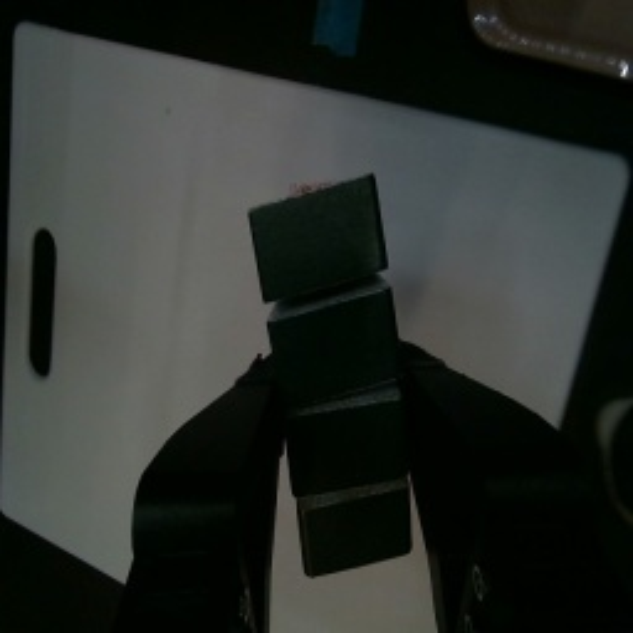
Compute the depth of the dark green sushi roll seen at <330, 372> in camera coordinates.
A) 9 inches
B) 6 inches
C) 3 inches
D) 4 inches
D

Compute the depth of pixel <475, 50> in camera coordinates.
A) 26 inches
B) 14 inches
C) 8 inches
C

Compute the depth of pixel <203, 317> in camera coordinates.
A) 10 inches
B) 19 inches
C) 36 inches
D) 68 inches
A

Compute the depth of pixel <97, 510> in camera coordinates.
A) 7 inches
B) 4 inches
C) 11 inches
C

